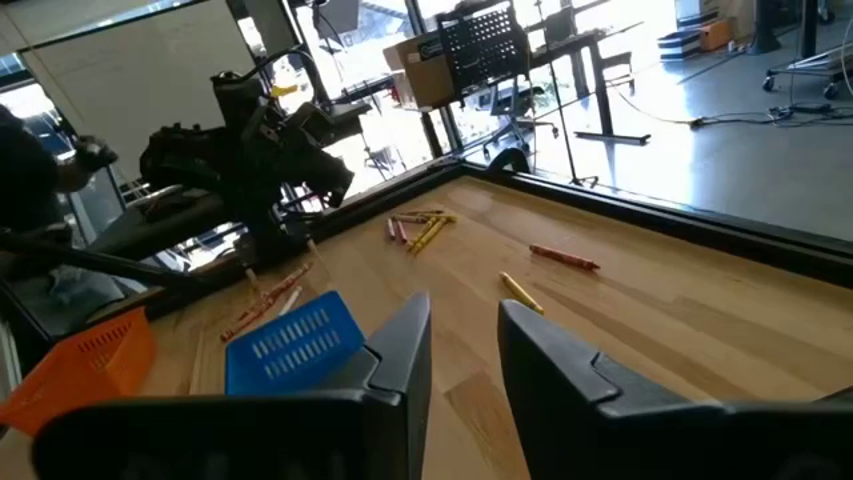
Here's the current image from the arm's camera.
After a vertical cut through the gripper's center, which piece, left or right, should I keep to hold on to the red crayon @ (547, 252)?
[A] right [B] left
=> A
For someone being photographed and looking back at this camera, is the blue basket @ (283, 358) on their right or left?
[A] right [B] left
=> A
